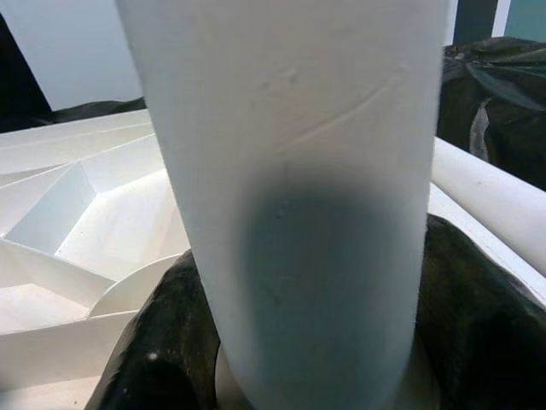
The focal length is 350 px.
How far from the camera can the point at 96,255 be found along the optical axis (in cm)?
21.0

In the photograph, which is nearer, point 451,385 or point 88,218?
point 451,385

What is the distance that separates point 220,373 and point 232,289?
0.022 m

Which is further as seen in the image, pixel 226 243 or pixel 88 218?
pixel 88 218

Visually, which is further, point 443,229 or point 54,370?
point 54,370

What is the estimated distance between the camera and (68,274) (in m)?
0.168

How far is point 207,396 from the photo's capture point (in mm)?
61

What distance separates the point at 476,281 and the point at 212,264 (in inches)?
1.81

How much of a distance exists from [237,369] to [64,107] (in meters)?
0.666

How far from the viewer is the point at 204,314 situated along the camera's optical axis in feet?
0.208

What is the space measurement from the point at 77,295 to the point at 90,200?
0.375 feet

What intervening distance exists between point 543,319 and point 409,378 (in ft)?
0.080

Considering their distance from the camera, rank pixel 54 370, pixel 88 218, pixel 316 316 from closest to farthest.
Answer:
pixel 316 316 → pixel 54 370 → pixel 88 218

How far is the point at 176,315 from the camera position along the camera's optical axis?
61 millimetres

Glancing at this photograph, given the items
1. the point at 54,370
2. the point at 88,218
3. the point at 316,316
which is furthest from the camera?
the point at 88,218

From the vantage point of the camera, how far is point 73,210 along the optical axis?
0.803ft

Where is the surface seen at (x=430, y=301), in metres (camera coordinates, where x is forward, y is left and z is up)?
(0.064, -0.030, -0.019)

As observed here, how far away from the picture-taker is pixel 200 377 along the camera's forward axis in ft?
0.199

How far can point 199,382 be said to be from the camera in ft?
0.196

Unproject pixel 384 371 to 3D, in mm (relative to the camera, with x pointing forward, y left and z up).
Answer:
(59, -19, -29)

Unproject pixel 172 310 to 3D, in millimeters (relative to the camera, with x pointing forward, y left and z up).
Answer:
(62, 18, -20)

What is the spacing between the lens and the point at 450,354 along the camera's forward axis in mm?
61
